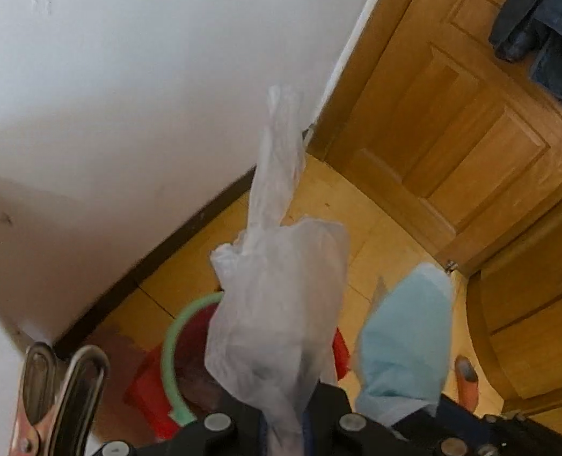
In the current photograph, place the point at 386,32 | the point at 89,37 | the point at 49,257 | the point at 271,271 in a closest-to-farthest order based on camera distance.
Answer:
the point at 271,271, the point at 89,37, the point at 49,257, the point at 386,32

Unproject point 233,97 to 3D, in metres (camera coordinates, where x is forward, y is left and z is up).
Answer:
(0.793, 0.120, 0.336)

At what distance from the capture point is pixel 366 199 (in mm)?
1518

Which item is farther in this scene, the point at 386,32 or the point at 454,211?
the point at 454,211

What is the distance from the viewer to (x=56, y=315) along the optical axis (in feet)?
2.095

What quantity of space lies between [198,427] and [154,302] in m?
0.974

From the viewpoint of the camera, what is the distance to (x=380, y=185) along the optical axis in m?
1.445

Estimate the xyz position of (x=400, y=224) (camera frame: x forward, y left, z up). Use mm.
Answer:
(1482, -558, 25)

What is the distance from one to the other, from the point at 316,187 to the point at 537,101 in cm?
100.0

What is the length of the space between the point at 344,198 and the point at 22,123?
1.307 metres

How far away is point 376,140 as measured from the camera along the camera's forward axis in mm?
1335

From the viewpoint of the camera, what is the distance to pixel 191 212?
1023 millimetres

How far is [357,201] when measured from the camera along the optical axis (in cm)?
148.6

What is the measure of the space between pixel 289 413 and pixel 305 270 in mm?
44

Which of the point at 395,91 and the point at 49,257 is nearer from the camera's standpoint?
the point at 49,257

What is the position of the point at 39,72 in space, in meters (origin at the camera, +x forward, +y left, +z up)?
(0.305, 0.306, 0.215)

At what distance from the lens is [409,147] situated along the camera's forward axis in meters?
1.253

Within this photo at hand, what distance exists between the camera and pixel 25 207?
0.416 m

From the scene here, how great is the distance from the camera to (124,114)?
51.2 centimetres

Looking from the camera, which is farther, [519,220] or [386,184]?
[386,184]

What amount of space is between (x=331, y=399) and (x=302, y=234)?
2.03 inches

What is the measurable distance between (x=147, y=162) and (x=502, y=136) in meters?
1.138

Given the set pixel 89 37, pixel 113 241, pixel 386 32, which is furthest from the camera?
pixel 386 32
